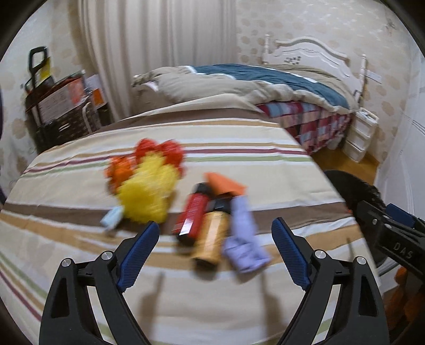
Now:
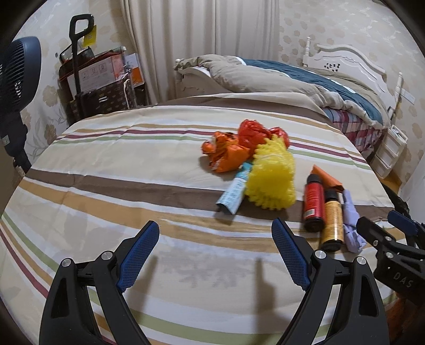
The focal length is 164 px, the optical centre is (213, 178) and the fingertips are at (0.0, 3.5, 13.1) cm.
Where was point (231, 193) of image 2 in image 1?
[113, 211]
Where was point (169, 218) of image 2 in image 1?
[79, 234]
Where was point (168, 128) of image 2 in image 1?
[96, 155]
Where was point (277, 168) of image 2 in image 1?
[136, 187]
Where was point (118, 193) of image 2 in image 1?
[55, 217]
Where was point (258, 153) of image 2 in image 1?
[134, 173]
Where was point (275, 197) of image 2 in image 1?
[141, 213]
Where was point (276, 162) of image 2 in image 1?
[138, 181]
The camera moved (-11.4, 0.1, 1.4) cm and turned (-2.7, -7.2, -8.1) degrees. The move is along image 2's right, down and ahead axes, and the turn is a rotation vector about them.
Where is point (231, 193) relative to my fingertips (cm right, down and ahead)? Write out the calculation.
Match in image 1: (113, 211)
Lens distortion: too large to triangulate
Estimated depth: about 15.5 cm
Right of the camera = (x - centre x) * depth / focal length = (231 - 213) * 15.5 / 164 = 1.7 cm
Down from the camera = (y - centre y) * depth / focal length = (193 - 178) * 15.5 / 164 = 1.4 cm
From the fingertips = (right, down, depth) - fingertips = (1.7, 1.4, 15.5) - (0.0, 3.5, 13.1) = (1.7, -2.1, 2.4) cm
Between the fingers? no
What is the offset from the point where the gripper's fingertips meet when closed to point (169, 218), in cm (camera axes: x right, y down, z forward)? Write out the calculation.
Match in image 1: (79, 234)
Lens distortion: too large to triangulate
Estimated depth: about 15.3 cm
Right of the camera: about -4.3 cm
Down from the camera: about 3.9 cm
From the fingertips = (right, down, depth) - fingertips = (-4.3, 3.9, 15.3) - (0.0, 3.5, 13.1) = (-4.3, 0.4, 2.2) cm
Between the fingers? no
